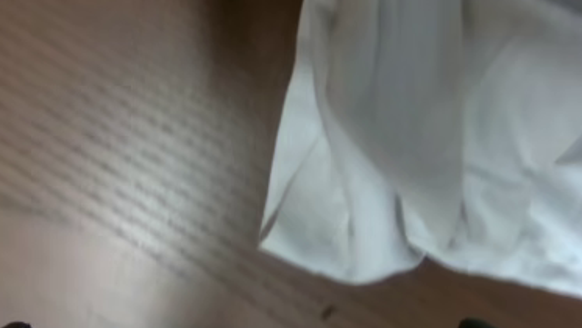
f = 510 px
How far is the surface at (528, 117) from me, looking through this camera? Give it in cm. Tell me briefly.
Depth: 18.8 cm.
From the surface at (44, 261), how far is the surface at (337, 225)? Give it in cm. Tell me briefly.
Straight line: 11.8 cm.
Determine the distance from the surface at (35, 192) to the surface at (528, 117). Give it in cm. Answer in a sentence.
It comes to 18.4 cm.
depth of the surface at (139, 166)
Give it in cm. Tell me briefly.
18.5 cm, roughly.
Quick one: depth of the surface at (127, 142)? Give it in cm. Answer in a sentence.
It's about 18.2 cm away.
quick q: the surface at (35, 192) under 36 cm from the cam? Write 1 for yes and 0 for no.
1
